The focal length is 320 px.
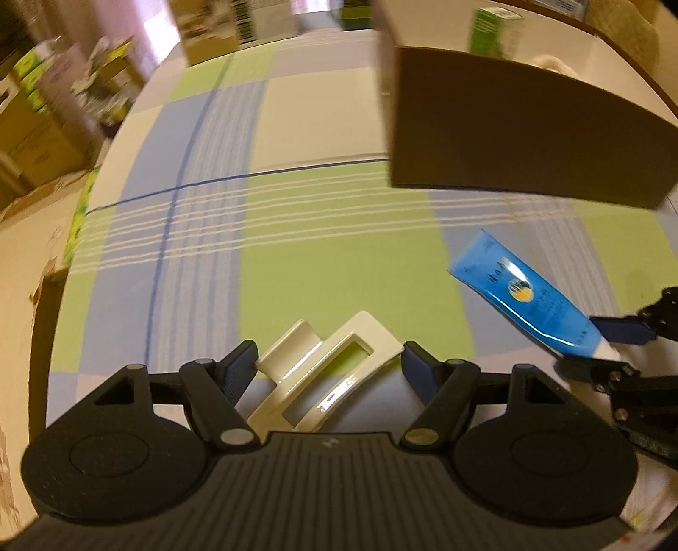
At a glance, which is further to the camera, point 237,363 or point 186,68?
point 186,68

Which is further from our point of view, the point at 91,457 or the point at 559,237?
the point at 559,237

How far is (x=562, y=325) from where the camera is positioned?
159 mm

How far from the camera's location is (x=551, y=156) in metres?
0.191

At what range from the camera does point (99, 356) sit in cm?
19.3

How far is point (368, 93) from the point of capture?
30.8 centimetres

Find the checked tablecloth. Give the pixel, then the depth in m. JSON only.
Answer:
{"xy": [339, 263], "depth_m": 0.216}

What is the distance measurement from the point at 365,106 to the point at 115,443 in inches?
13.19

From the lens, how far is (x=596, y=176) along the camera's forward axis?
0.196 metres

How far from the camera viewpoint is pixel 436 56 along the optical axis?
139 mm

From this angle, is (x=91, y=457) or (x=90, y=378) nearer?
(x=91, y=457)

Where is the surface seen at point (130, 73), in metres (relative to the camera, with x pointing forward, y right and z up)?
(0.665, -0.601, 0.590)

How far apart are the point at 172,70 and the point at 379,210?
0.437 metres

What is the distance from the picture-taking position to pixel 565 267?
199 millimetres

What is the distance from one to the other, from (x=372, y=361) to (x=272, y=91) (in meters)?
0.321

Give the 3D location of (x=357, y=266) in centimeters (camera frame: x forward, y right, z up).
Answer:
(21.4, 1.7, 0.3)

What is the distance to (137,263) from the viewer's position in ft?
0.754

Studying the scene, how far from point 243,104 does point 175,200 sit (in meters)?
0.145

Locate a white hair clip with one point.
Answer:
(321, 373)
